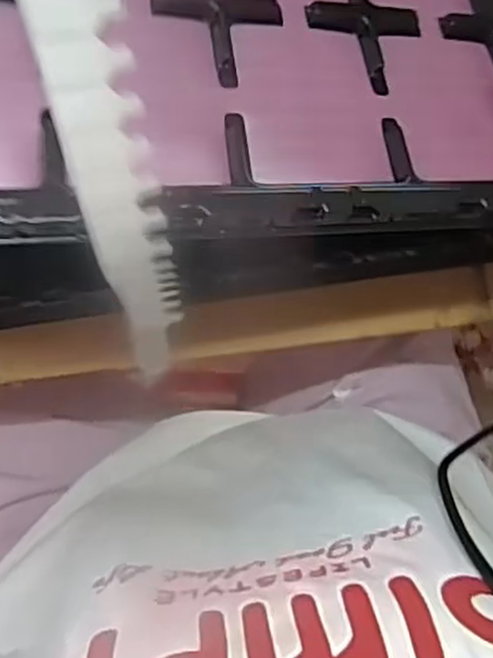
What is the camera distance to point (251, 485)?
467 millimetres

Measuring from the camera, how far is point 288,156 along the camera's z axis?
32.5 cm

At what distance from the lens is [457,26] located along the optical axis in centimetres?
37.2

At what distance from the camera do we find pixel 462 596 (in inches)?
11.90

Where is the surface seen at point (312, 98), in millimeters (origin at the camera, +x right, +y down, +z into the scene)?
(32, -114, 338)

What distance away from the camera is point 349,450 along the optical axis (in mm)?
476

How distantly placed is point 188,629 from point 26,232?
0.537 feet

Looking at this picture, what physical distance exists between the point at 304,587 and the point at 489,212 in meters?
0.18

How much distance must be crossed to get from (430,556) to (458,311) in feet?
0.63

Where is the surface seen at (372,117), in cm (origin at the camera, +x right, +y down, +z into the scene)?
(6.3, -10.6, 34.4)

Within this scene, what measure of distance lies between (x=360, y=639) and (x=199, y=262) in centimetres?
20.7

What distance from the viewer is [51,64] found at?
218 mm

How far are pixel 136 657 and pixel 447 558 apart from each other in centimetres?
13.1

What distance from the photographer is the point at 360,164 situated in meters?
0.33

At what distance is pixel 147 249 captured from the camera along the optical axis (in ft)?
1.01

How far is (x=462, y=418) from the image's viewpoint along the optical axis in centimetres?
58.1

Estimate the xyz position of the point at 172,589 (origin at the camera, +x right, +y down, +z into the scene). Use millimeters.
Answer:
(-31, 107, 343)

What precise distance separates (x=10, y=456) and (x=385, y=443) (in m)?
0.28
